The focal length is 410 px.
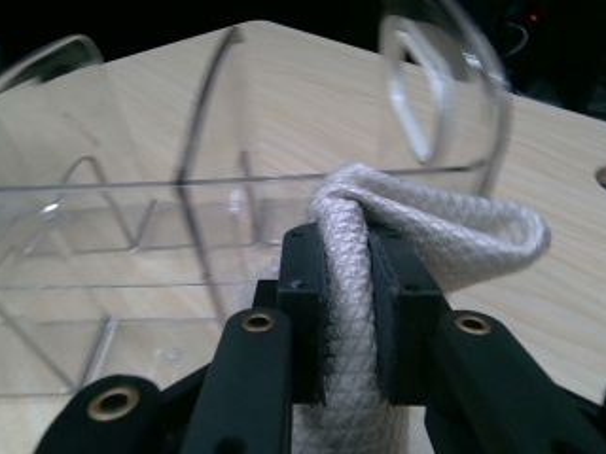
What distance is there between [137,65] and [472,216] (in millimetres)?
520

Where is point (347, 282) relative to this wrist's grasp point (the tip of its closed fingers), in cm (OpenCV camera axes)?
(0.1, 0.3, -2.5)

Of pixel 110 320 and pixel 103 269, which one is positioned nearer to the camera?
pixel 110 320

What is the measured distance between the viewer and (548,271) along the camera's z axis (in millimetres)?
239

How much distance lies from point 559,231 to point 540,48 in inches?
68.64

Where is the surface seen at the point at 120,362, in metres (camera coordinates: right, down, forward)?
(-0.093, 0.069, 0.206)

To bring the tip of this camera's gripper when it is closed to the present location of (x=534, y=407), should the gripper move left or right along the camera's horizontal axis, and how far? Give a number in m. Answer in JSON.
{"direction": "right", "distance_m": 0.021}

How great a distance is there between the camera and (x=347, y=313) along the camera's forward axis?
0.277ft

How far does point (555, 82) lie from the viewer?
157.7cm

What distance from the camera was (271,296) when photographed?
8.7 cm

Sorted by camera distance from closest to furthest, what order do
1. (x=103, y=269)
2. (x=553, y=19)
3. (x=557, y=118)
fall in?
(x=103, y=269), (x=557, y=118), (x=553, y=19)

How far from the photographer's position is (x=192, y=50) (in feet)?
1.798

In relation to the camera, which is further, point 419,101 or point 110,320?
point 419,101

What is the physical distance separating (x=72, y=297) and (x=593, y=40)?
5.550 ft

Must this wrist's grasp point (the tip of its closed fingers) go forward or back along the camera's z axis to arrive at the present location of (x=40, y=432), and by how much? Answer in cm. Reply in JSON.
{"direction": "forward", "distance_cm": 7.0}

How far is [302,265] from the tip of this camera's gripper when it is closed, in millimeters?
30

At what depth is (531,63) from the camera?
169.0 cm

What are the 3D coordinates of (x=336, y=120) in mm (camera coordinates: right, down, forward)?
(31, -100, 387)

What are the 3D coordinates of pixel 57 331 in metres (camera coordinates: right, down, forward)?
(-0.134, 0.057, 0.221)

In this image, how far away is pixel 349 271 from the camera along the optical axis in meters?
0.089

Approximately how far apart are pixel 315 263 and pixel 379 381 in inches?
1.03

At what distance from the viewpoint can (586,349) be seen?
0.202m

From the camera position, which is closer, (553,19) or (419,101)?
(419,101)

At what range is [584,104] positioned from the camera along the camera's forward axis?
143.6 centimetres

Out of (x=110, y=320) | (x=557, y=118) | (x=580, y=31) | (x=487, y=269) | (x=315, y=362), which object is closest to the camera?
(x=315, y=362)

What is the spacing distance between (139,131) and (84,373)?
25.0 centimetres

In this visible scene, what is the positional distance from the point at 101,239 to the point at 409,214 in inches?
9.44
